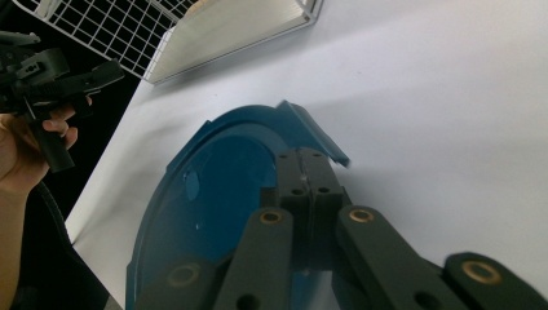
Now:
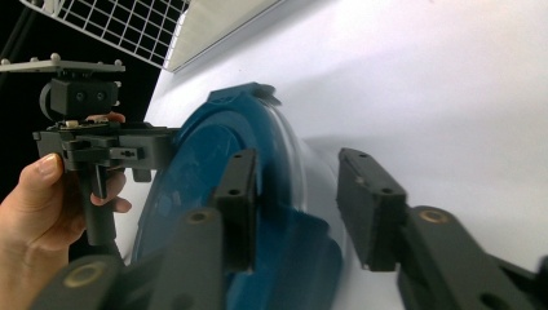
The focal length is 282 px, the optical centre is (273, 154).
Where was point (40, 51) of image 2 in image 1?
hidden
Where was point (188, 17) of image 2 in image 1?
[174, 35]
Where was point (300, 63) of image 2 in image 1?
[268, 99]
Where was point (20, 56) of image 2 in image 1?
out of view
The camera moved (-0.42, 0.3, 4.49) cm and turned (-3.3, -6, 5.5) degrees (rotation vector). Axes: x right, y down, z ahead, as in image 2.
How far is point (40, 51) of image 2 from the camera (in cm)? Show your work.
Same point in image 1: hidden, so can't triangulate
Depth by eye ≈ 111.4 cm
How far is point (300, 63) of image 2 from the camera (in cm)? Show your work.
Same point in image 1: (268, 99)
Lens distortion: small
With the camera's turn undone = (268, 99) rotated by (3.3, 6, -5.5) degrees = (292, 81)
Shift in y = 81 − 63 = 18 px
Pixels from centre = 81 − 154 = -73 px
Depth = (focal length × move down − pixels from centre × move ahead) / shift = (282 × 0.3 − (-73) × 4.49) / 18 = (84.6 − (-327.77)) / 18 = 412.37 / 18 = 22.9 cm
